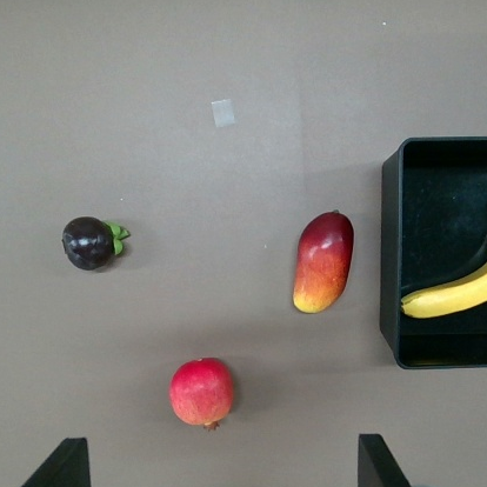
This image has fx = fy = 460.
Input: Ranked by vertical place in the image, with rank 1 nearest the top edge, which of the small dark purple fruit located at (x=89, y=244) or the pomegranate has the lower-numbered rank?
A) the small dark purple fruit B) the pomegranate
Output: A
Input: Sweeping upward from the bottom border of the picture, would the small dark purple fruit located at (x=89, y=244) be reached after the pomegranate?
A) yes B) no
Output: A
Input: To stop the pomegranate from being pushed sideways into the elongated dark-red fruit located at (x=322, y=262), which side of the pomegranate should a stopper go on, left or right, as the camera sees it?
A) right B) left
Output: A
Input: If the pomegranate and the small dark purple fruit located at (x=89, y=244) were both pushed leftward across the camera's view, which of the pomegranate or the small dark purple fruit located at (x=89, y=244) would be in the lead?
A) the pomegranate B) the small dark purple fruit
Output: B
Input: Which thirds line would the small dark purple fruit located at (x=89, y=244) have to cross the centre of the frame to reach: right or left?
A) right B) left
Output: A
